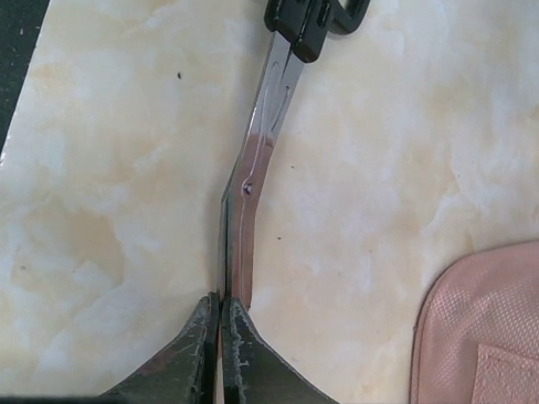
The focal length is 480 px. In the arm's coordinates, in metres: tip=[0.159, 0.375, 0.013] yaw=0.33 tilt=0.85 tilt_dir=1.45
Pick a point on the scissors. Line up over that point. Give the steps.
Scissors: pixel (306, 13)
Going straight down, the gripper lands at: (213, 305)
Gap right in the image ≈ 0.025 m
Gap up in the image ≈ 0.090 m
Image right, in the arm's axes = (cos(yaw), sin(yaw)) = (cos(0.33), sin(0.33)) = (0.946, 0.324)
Image up, in the arm's axes = (-sin(yaw), cos(yaw)) = (-0.324, 0.946)
Move = gap right * image right + gap up * image up = 0.025 * (0.946, 0.324) + 0.090 * (-0.324, 0.946) = (-0.006, 0.093) m
Target = tip + move = (0.159, 0.375) + (-0.006, 0.093) = (0.153, 0.468) m
Distance to move = sqrt((-0.006)^2 + 0.093^2) = 0.093 m
Lined up to begin with (within 0.02 m)? 0.093 >= 0.02, so no
